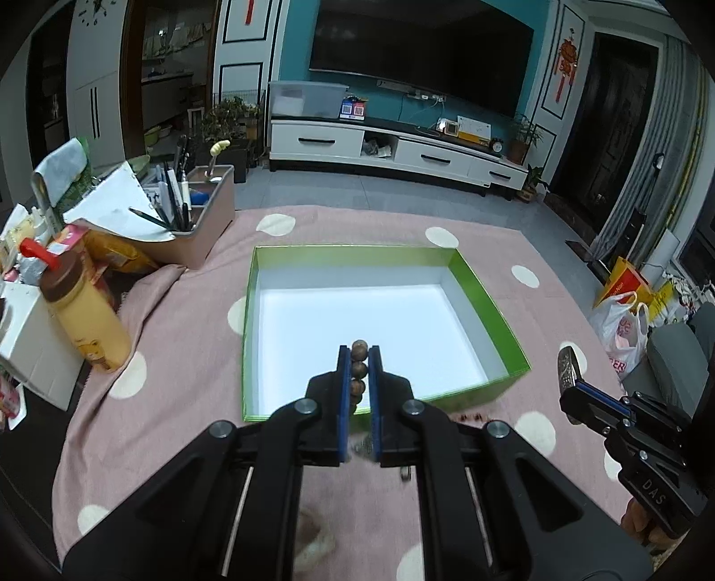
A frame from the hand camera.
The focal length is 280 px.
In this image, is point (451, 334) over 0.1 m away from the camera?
yes

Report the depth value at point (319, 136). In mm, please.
1563

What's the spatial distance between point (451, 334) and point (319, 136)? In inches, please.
63.7

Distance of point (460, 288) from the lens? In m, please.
0.369

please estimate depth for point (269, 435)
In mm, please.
65

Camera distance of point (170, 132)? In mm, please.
2424

